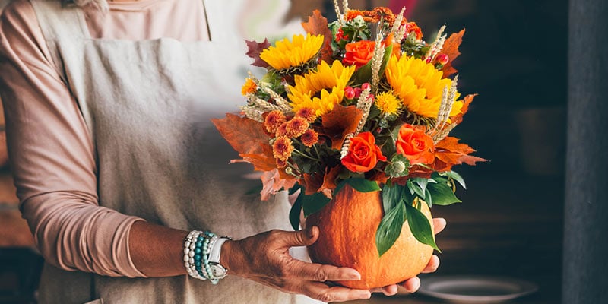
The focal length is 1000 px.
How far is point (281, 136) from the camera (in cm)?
124.0
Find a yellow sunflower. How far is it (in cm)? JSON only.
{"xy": [419, 86], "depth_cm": 126.1}
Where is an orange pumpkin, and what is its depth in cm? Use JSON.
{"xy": [359, 241], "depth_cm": 130.1}
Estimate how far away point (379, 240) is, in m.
1.28
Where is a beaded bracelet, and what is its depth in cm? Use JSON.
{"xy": [200, 255], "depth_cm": 140.0}
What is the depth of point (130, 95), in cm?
147.0
